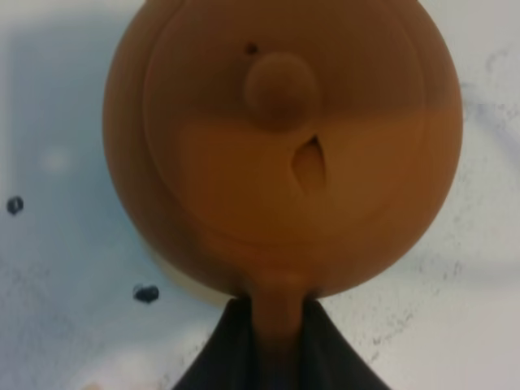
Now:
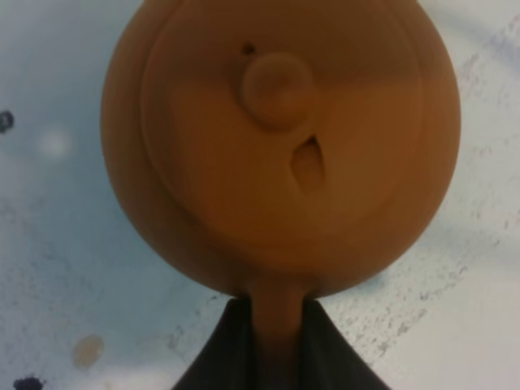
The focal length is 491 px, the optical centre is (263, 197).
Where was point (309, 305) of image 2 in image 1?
on the gripper
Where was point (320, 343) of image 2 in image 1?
on the gripper
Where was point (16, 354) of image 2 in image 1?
out of view
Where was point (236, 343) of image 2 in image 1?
on the gripper
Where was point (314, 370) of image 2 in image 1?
on the gripper
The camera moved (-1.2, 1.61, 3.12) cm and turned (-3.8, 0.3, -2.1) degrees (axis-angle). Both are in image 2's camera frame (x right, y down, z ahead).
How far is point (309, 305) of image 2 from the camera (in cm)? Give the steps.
Same point in image 1: it moves with the camera, so can't triangulate
Depth ≈ 11.3 cm
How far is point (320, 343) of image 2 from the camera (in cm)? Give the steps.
Same point in image 1: it moves with the camera, so can't triangulate
Depth ≈ 9.7 cm
